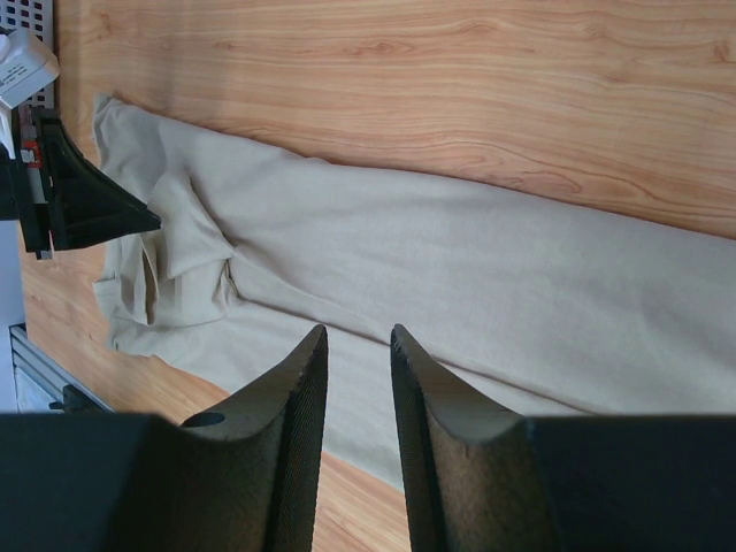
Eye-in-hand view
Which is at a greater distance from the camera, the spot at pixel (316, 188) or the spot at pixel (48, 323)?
The spot at pixel (48, 323).

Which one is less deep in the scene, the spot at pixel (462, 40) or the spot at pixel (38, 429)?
the spot at pixel (38, 429)

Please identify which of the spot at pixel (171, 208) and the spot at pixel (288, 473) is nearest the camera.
The spot at pixel (288, 473) is closest.

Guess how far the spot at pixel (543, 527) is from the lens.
The depth is 3.4cm.

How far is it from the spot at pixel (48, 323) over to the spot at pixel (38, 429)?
That's roughly 78.0cm.

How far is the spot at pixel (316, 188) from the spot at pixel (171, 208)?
About 16.6cm.

